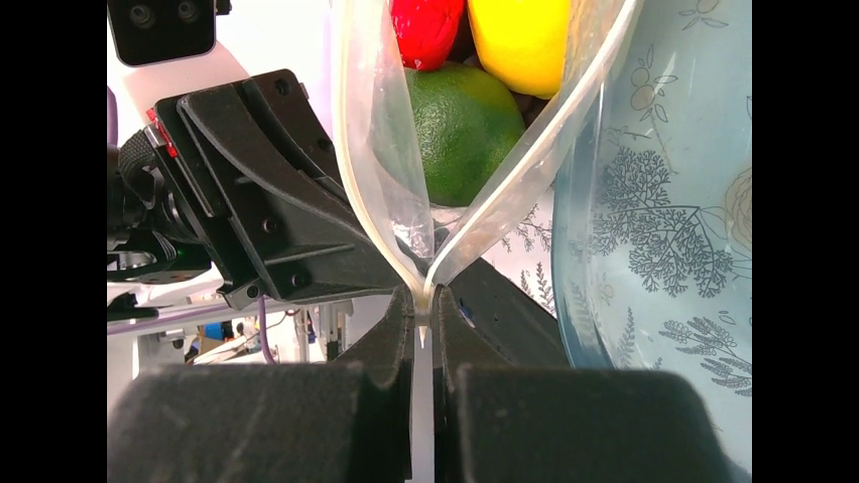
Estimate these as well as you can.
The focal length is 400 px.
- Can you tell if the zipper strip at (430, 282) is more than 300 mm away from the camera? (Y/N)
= N.
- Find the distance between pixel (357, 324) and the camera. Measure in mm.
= 784
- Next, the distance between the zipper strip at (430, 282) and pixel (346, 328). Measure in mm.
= 776
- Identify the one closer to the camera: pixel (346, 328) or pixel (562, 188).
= pixel (562, 188)
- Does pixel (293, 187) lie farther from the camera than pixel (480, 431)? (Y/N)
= Y.
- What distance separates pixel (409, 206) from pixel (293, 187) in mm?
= 47
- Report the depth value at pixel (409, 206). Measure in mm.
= 163
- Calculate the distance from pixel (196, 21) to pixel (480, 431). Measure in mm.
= 211
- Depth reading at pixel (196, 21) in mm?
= 172
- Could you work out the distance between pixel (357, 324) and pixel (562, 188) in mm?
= 629
